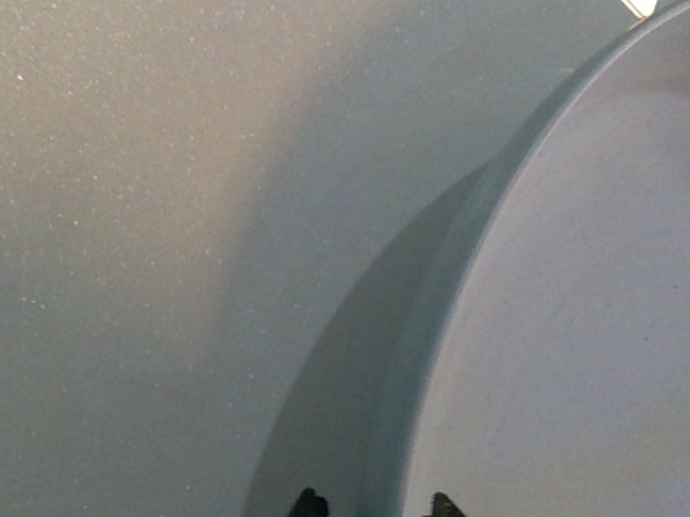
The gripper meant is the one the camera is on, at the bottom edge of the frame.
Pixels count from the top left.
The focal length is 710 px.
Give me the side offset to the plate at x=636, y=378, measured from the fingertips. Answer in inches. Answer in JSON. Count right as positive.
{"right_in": 2.2}
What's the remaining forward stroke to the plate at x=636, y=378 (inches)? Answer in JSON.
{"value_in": 1.8}
